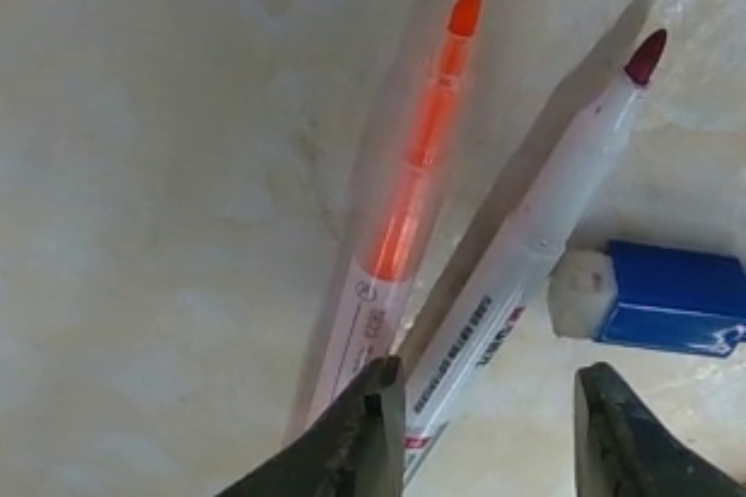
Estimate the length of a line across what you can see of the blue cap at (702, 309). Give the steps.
Real size ~ 1.6 cm
Edge pixels: (696, 353), (710, 255)
Size in the image = sqrt((710 - 696)**2 + (353 - 255)**2) = 99 px
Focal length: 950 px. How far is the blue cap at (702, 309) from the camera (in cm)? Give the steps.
Distance from the camera = focal length * real size / size in the image = 950 * 1.6 / 99 = 15.4 cm
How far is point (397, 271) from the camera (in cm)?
14.3
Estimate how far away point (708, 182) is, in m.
0.140
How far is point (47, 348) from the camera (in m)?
0.159
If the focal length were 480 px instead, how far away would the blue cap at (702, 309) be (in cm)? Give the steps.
Distance from the camera = focal length * real size / size in the image = 480 * 1.6 / 99 = 7.8 cm
